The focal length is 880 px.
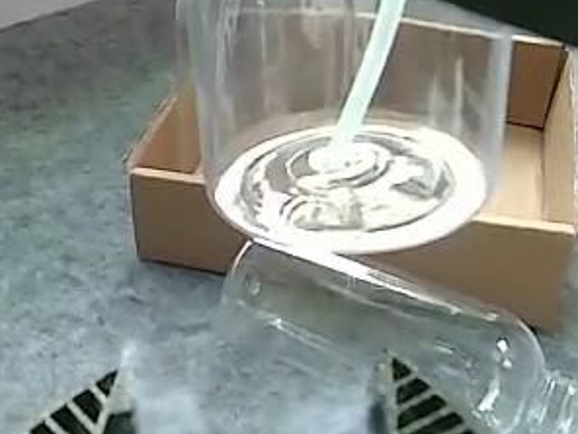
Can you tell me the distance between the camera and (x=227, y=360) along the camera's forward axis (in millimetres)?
295

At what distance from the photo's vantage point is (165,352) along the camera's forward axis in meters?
0.296

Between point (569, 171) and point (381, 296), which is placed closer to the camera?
point (381, 296)

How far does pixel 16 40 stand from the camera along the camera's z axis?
0.495 metres

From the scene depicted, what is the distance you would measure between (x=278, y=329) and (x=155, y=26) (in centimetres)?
27.1

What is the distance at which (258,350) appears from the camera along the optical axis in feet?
0.985

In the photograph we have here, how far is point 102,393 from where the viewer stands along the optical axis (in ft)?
0.412

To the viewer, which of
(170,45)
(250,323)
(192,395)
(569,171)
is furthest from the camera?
(170,45)

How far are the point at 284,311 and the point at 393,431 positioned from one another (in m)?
0.188

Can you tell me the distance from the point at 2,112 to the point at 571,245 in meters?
0.273

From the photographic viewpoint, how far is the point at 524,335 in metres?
0.298

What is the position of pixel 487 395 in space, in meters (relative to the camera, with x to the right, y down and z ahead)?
(0.061, 0.056, 0.284)

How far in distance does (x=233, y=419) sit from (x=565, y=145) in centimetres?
17.7

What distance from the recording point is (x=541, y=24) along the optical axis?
0.078 m

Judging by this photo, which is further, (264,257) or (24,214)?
(24,214)

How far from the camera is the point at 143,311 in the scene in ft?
1.025

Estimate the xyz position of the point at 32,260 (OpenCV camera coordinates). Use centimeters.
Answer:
(-9.9, 1.7, 33.3)

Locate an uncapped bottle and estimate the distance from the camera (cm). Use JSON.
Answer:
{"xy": [381, 323], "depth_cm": 30.1}
